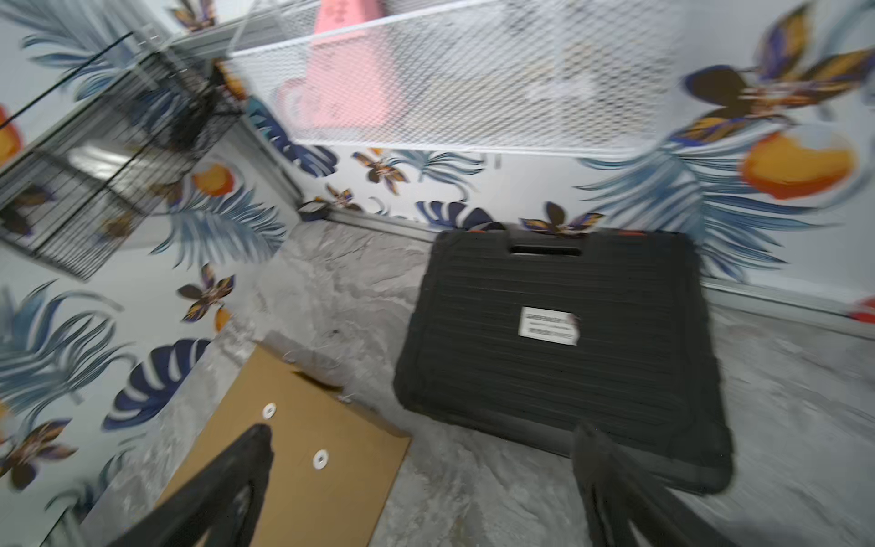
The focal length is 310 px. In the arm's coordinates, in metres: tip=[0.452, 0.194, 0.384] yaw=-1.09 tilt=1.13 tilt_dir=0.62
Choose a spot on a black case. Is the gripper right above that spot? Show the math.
Black case: at (636, 379)
Going straight down, the gripper lands at: (511, 497)
Error right in the picture ≈ 0.158 m
Error up in the picture ≈ 0.097 m
Picture right, in the arm's axes = (cos(yaw), sin(yaw)) = (cos(-1.09), sin(-1.09)) = (0.462, -0.887)
Picture up, in the arm's axes = (-sin(yaw), cos(yaw)) = (0.887, 0.462)
Move = error right × picture right + error up × picture up = 0.158 × (0.462, -0.887) + 0.097 × (0.887, 0.462) = (0.159, -0.095) m
New position = tip + move = (0.452, 0.194) + (0.159, -0.095) = (0.611, 0.099) m
Distance to move = √(0.159² + (-0.095)²) = 0.185 m
Lined up (within 0.02 m)? 0.185 ≥ 0.02, so no
